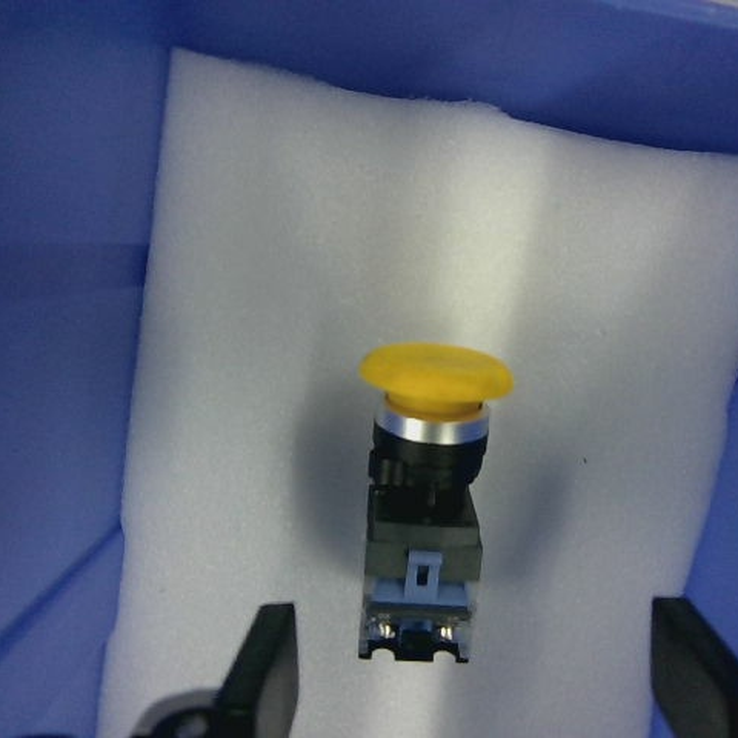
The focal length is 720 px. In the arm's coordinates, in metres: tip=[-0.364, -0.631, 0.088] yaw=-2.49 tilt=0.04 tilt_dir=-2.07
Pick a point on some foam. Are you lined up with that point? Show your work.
Foam: at (334, 223)
Going straight down, the gripper lands at: (463, 593)
Offset right in the image ≈ -0.031 m
Offset up in the image ≈ 0.094 m
Image right, in the arm's axes = (cos(yaw), sin(yaw)) = (cos(-2.49), sin(-2.49)) = (-0.795, -0.606)
Image up, in the arm's axes = (-sin(yaw), cos(yaw)) = (0.606, -0.795)
Move = offset right × image right + offset up × image up = -0.031 × (-0.795, -0.606) + 0.094 × (0.606, -0.795) = (0.082, -0.056) m
New position = tip + move = (-0.364, -0.631) + (0.082, -0.056) = (-0.282, -0.687) m
Distance to move = √(0.082² + (-0.056)²) = 0.099 m
Lined up (within 0.02 m)? 0.099 ≥ 0.02, so no
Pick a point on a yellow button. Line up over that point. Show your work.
Yellow button: at (431, 380)
Going straight down, the gripper lands at: (463, 593)
Offset right in the image ≈ -0.007 m
Offset up in the image ≈ 0.054 m
Image right, in the arm's axes = (cos(yaw), sin(yaw)) = (cos(-2.49), sin(-2.49)) = (-0.795, -0.606)
Image up, in the arm's axes = (-sin(yaw), cos(yaw)) = (0.606, -0.795)
Move = offset right × image right + offset up × image up = -0.007 × (-0.795, -0.606) + 0.054 × (0.606, -0.795) = (0.038, -0.039) m
New position = tip + move = (-0.364, -0.631) + (0.038, -0.039) = (-0.326, -0.670) m
Distance to move = √(0.038² + (-0.039)²) = 0.054 m
Lined up already (within 0.02 m)? 0.054 ≥ 0.02, so no
